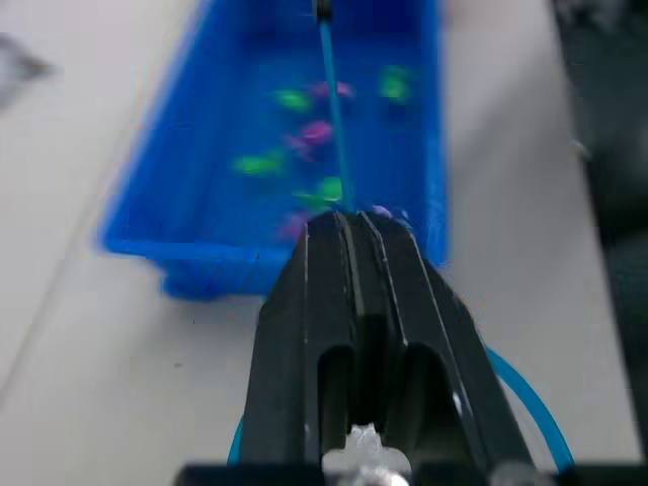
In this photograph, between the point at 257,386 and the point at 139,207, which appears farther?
the point at 139,207

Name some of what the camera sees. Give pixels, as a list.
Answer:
- handle (334,112)

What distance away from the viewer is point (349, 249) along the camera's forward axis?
71mm

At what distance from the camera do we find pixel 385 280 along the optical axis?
0.215 ft

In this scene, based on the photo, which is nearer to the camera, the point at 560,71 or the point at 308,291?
the point at 308,291

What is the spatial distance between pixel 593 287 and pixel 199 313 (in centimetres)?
27.5

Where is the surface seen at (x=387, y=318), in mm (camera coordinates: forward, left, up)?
(61, -10, -11)

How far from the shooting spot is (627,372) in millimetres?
236

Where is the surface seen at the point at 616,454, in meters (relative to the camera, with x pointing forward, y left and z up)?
(0.212, -0.161, -0.115)

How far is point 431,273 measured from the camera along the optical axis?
68 mm

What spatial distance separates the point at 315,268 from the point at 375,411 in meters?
0.026

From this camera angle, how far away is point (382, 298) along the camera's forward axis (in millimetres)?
63

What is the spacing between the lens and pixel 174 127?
28.2 cm

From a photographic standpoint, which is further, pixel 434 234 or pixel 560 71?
pixel 560 71

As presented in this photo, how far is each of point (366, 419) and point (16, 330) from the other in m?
0.343

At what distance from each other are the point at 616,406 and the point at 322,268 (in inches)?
9.84

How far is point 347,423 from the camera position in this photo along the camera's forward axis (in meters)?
0.064

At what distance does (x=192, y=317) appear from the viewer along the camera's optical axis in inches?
10.94
